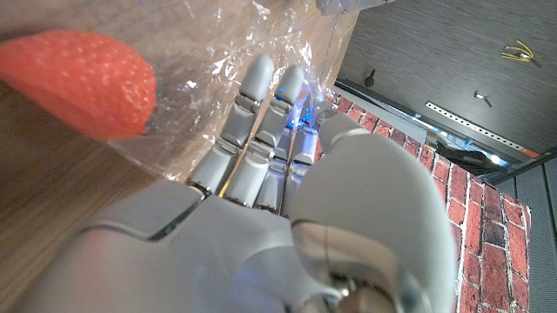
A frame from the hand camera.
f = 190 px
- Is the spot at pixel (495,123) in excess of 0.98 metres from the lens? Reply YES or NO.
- YES
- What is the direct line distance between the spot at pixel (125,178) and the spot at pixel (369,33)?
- Straight line: 1.97 metres.
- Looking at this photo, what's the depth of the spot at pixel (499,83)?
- Depth: 1.36 metres.
